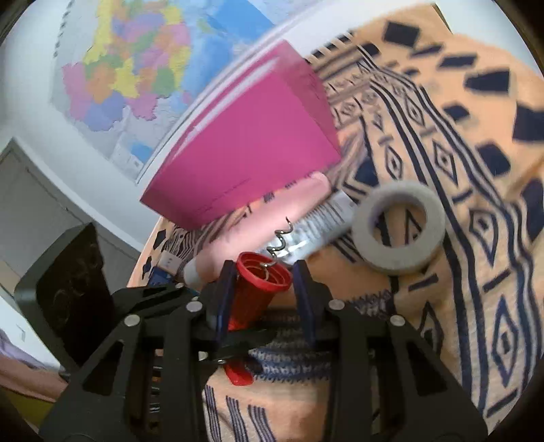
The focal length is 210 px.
Question: The surface at column 283, row 327 or the surface at column 340, row 175, which one's closer?
Answer: the surface at column 283, row 327

Question: Quick check: how far is the surface at column 283, row 327 from the surface at column 273, row 302?
Answer: roughly 2.3 centimetres

Question: If I'm looking through this camera, how far away is the surface at column 371, row 212?
Answer: roughly 11.9 centimetres

Question: depth check: the surface at column 238, row 286 beyond the surface at column 387, row 114? Answer yes or no.
Answer: no

Question: Depth of the surface at column 263, row 135 from the viewer?
Answer: roughly 17.8 centimetres

Question: What's the camera depth reading for the surface at column 273, row 302?
Answer: roughly 14.5 centimetres

Question: If you measured straight from the surface at column 238, row 286 to the surface at column 371, row 212 with a ruler, what would you get?
Answer: roughly 9.2 centimetres

Question: What distance separates the surface at column 263, row 135 from the surface at column 340, row 175?
Answer: roughly 7.7 centimetres

